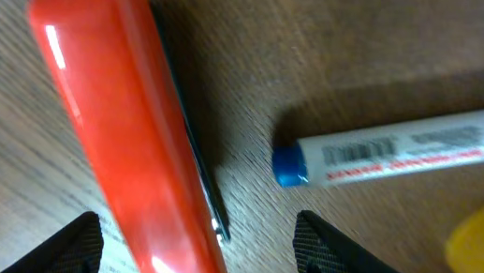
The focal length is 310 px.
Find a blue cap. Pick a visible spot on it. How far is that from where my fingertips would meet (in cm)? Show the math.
Where the fingertips would meet: pixel (199, 227), depth ≈ 9.5 cm
Blue cap: pixel (289, 166), depth ≈ 9.3 cm
Forward = object depth - fingertip depth = 9.3 - 9.5 = -0.2 cm
Right of the fingertips ≈ 2.8 cm
Down from the fingertips ≈ -1.9 cm
Total distance = sqrt(forward^2 + right^2 + down^2) = sqrt((-0.2)^2 + 2.8^2 + (-1.9)^2) = 3.4 cm
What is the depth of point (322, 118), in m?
0.101
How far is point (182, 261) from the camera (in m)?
0.078
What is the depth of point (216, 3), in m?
0.084
